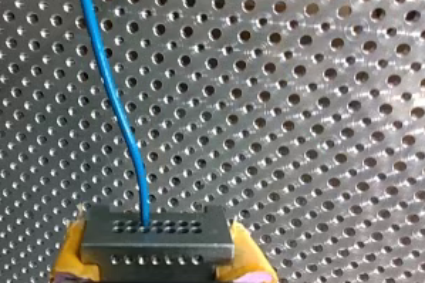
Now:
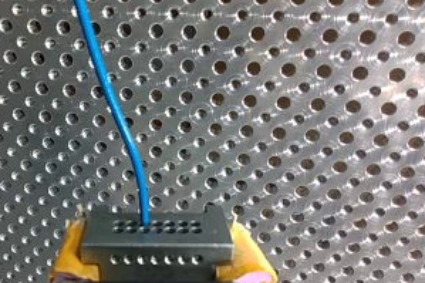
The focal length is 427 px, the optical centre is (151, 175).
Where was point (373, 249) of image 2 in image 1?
[358, 253]
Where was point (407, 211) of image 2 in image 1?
[388, 224]
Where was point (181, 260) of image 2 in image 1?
moved
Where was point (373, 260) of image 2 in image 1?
[358, 263]
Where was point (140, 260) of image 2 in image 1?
moved
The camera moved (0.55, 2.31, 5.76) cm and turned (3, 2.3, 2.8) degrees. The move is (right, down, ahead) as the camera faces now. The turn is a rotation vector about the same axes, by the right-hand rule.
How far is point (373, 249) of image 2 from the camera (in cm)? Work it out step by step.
Same point in image 1: (358, 253)
Lens distortion: small
With the camera's turn undone = (358, 253) rotated by (-3, -2.3, -2.8) degrees = (343, 265)
Parallax in x = 343 - 373 = -30 px
Pixels from centre = 343 - 151 = 192 px
Depth = (focal length * move right - pixels from centre * move ahead) / parallax = (427 * 0.55 - 192 * 5.76) / (-30) = (234.85 - 1105.92) / (-30) = -871.07 / (-30) = 29.0 cm
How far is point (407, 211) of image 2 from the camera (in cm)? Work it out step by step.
Same point in image 1: (388, 224)
Lens distortion: small
With the camera's turn undone = (388, 224) rotated by (-3, -2.3, -2.8) degrees = (370, 234)
Parallax in x = 370 - 407 = -37 px
Pixels from centre = 370 - 151 = 219 px
Depth = (focal length * move right - pixels from centre * move ahead) / parallax = (427 * 0.55 - 219 * 5.76) / (-37) = (234.85 - 1261.44) / (-37) = -1026.59 / (-37) = 27.7 cm
